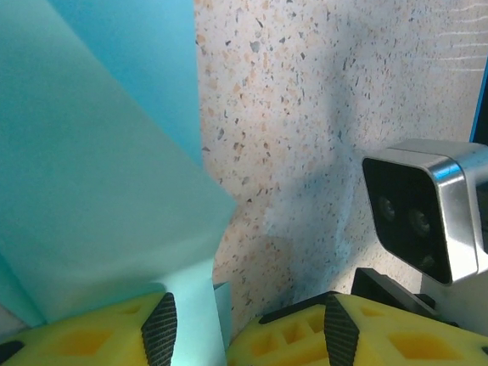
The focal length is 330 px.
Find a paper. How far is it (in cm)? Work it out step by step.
Location: (101, 215)
Edges: (9, 269), (159, 129)
Span in pixels = √((159 − 9)² + (269 − 129)²) = 205 px
Actual span ≈ 4.2 cm
Distance from the camera = focal length × actual span ÷ span in pixels = 330 × 4.2 ÷ 205 = 6.8 cm
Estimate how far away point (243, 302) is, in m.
0.128
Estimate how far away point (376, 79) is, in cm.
17.8
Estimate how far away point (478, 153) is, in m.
0.096
